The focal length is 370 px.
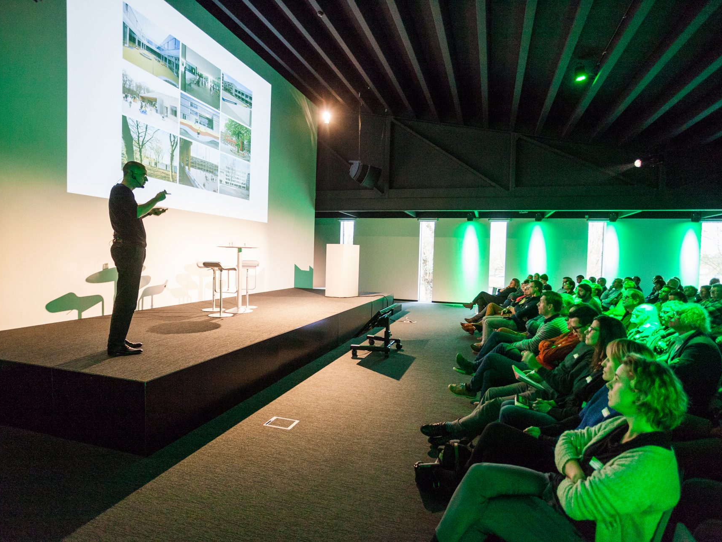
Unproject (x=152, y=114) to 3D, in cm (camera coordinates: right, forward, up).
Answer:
(-246, 452, 186)

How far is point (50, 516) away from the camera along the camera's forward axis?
1673 millimetres

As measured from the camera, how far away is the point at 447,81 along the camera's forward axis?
22.1 ft

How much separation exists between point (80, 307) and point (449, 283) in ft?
27.5

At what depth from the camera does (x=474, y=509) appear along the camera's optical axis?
1.28 m

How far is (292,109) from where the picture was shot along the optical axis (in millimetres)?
7986

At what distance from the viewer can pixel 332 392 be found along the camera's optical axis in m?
3.31

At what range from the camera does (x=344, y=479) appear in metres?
2.00

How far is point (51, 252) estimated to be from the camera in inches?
146

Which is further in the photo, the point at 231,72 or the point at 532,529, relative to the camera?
the point at 231,72

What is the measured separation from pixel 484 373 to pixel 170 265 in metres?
4.23

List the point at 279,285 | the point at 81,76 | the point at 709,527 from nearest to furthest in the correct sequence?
the point at 709,527
the point at 81,76
the point at 279,285

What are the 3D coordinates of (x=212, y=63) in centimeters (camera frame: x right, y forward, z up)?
(-216, 552, 302)

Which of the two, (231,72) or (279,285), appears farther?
(279,285)

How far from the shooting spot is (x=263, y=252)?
7.19 meters

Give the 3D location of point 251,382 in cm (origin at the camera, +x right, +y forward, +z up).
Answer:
(-94, 326, -97)

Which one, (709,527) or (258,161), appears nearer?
(709,527)

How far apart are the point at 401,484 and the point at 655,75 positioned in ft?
20.1

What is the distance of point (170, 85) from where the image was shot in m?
4.74

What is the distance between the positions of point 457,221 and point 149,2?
26.2 feet

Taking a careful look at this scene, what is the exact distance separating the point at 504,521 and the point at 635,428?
528 millimetres

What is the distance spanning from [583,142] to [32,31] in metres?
8.66

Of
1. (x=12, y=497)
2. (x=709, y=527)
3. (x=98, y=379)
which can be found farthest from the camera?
(x=98, y=379)
